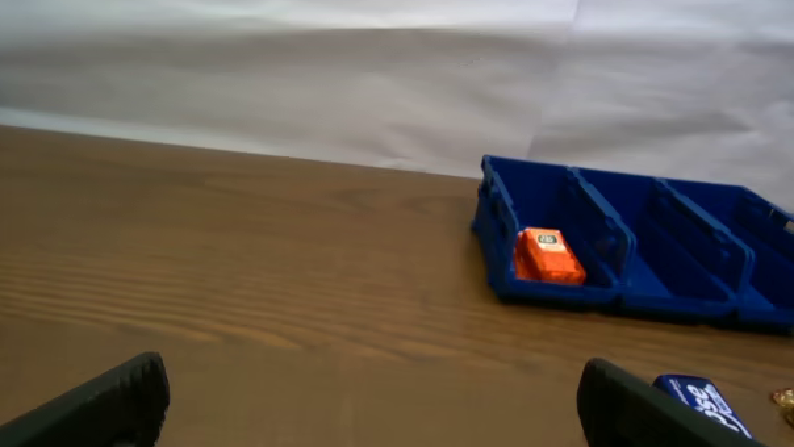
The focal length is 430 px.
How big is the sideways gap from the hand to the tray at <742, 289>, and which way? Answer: 301 millimeters to the right
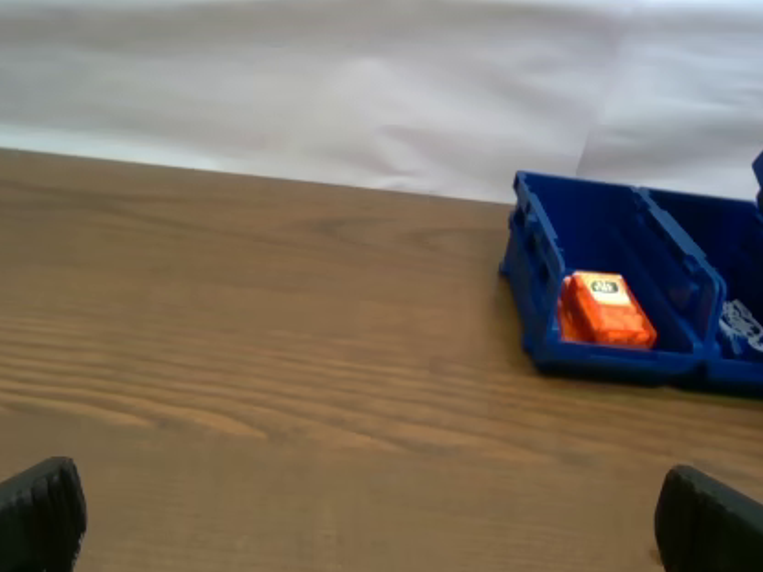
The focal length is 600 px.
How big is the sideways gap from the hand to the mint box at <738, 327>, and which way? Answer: 255 millimeters to the right
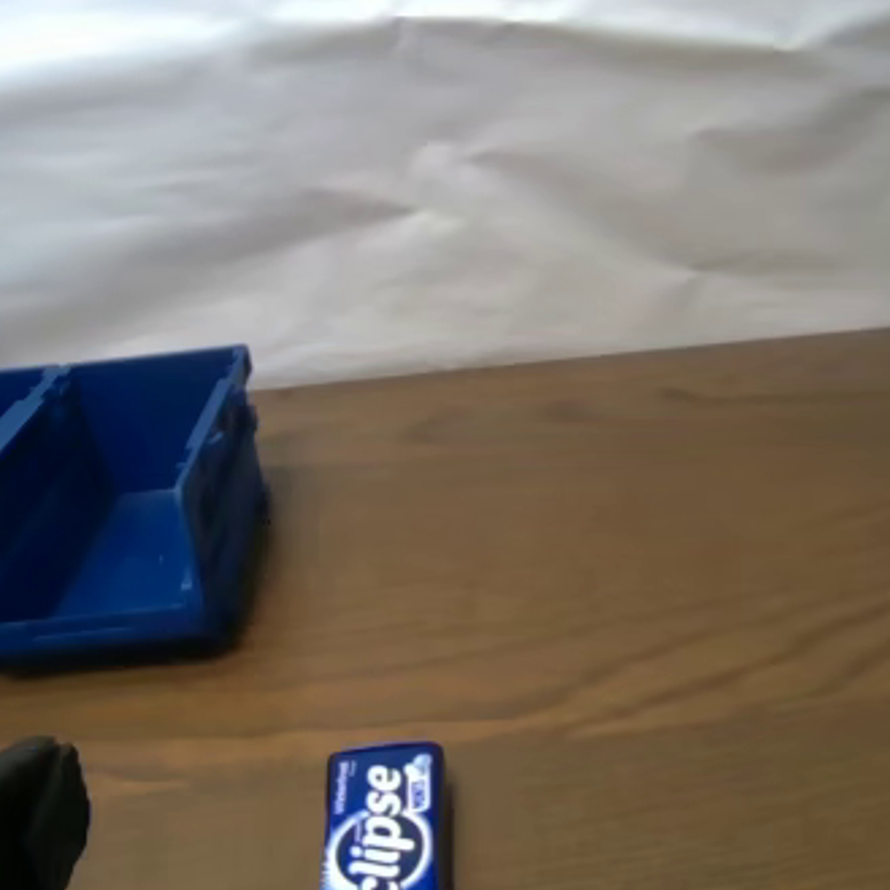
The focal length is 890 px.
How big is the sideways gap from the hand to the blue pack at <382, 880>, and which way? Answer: 38 millimeters to the left
